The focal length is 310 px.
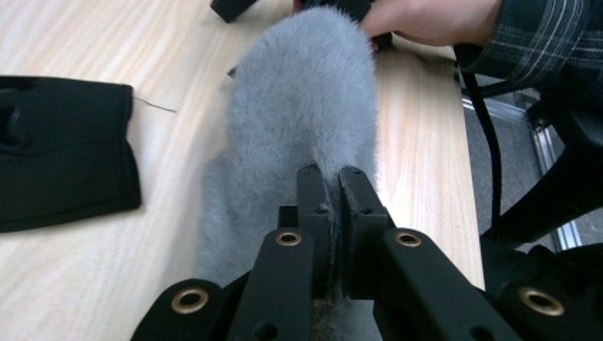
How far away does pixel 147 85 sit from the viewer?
22.1 cm

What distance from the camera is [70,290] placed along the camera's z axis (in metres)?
0.15

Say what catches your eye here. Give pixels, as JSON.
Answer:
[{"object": "fluffy fabric", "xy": [299, 107]}]

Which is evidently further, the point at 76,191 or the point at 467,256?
the point at 467,256

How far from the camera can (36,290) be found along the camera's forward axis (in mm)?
148

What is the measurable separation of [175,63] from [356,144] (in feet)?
0.58

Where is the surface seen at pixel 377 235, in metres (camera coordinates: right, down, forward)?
(0.020, 0.017, 0.080)

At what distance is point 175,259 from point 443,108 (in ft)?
0.81

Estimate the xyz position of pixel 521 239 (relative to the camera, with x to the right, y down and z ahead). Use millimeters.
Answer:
(286, 90, 395)

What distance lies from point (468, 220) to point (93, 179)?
0.24 meters

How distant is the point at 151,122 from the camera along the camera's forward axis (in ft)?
0.68

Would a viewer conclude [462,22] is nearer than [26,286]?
No

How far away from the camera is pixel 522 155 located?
1195 mm

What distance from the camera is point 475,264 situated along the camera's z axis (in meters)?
0.21

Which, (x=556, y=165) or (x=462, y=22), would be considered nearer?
(x=462, y=22)

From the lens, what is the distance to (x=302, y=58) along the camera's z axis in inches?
5.62

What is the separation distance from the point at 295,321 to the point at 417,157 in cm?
21.6

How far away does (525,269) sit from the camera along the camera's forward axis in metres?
0.35
